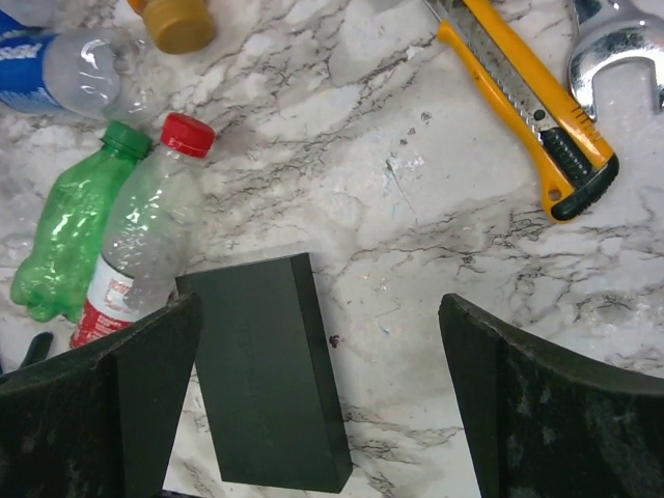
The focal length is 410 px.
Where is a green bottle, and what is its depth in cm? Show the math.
Position in the image: (52, 280)
Opposite edges: (37, 319), (119, 122)
Size in the image = √((119 - 37)² + (319 - 122)²) = 213 px
Physical size ≈ 15.8 cm
Depth = focal length · physical size / size in the image = 410 · 15.8 / 213 = 30.4 cm
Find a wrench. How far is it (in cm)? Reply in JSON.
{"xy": [618, 33], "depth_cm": 19.0}
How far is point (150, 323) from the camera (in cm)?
11.6
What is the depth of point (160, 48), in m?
0.26
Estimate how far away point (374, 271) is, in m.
0.26
